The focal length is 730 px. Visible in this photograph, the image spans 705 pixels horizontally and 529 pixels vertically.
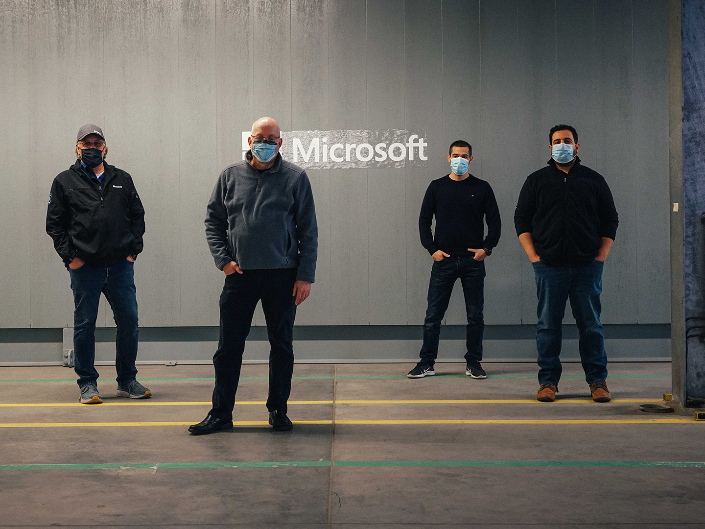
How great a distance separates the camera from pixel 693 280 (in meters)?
4.80

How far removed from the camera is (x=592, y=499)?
3.08 meters

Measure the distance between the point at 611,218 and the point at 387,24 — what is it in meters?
2.97

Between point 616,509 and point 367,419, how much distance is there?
1.93m

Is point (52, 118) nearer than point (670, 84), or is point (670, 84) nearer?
point (670, 84)

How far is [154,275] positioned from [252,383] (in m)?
1.71

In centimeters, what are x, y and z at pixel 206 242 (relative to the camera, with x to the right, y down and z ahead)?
(-142, -21, 707)

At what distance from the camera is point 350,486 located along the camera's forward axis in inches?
129

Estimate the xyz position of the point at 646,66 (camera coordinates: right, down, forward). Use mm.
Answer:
(2733, -1842, 6963)

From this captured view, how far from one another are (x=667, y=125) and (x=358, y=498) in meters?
5.36

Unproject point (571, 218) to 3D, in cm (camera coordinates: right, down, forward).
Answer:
(149, -31, 506)

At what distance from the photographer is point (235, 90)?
6.89 metres

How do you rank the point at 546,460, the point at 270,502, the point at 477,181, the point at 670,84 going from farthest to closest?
the point at 477,181 → the point at 670,84 → the point at 546,460 → the point at 270,502

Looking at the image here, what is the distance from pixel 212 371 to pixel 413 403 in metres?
2.22

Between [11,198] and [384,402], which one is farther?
[11,198]

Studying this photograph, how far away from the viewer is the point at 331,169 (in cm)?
697

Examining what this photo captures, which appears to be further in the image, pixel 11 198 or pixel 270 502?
pixel 11 198

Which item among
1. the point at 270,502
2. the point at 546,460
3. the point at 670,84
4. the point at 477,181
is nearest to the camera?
the point at 270,502

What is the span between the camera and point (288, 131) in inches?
273

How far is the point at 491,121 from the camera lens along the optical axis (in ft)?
22.9

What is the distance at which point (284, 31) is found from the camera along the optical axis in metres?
6.89

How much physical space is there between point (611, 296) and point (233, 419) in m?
4.03

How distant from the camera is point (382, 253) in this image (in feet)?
23.0
